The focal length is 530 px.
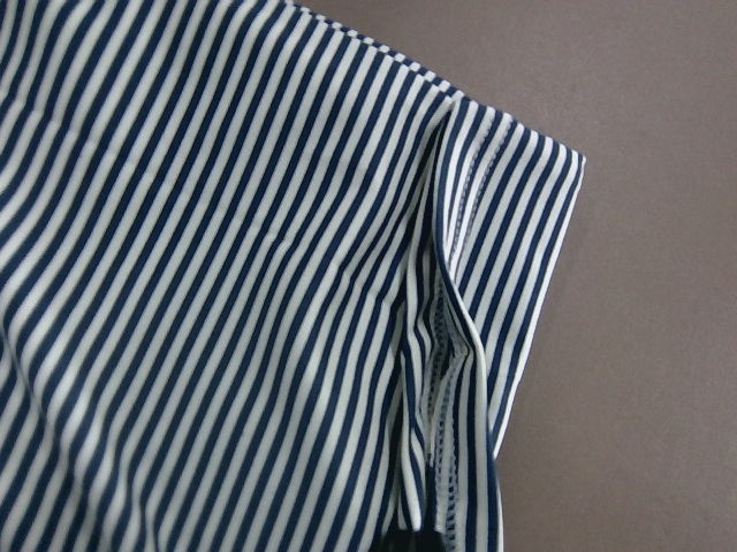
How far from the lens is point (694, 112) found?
0.729ft

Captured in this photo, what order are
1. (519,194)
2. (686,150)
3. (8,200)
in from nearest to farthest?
(8,200) → (519,194) → (686,150)

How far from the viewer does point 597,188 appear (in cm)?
20.7

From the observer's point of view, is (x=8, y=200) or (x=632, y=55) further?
(x=632, y=55)

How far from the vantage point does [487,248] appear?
0.608ft

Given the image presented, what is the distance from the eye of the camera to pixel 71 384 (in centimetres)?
15.7

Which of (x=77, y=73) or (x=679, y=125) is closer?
(x=77, y=73)

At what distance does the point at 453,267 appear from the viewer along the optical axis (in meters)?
0.180

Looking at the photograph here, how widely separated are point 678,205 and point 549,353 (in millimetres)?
84

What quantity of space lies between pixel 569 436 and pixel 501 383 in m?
0.036

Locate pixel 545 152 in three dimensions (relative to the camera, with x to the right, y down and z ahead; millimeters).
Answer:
(63, -44, 192)

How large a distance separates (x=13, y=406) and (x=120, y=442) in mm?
33

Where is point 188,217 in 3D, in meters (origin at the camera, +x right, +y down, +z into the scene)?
(-0.058, -0.018, 0.171)

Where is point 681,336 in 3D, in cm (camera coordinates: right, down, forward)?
(12.1, 2.4, 20.6)

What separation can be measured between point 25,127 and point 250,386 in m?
0.106

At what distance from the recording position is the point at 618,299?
0.203m

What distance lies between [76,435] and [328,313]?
8.2 centimetres

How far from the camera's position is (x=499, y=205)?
0.188 meters

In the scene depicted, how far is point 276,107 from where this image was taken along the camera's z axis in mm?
179

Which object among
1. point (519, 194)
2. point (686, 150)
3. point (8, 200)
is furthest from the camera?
point (686, 150)

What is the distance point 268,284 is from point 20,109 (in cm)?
9.3

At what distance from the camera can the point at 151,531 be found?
155mm
